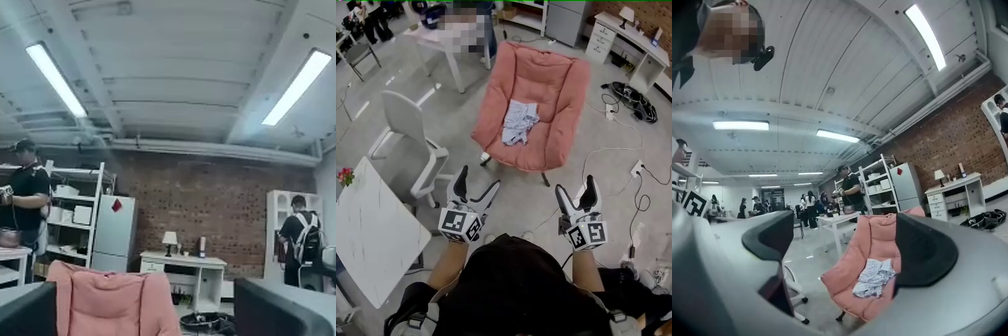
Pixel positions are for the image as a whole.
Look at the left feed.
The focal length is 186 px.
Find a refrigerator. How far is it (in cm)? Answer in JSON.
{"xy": [116, 227], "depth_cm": 265.0}
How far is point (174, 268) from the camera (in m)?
2.888
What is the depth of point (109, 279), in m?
0.936
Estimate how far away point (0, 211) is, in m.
1.496
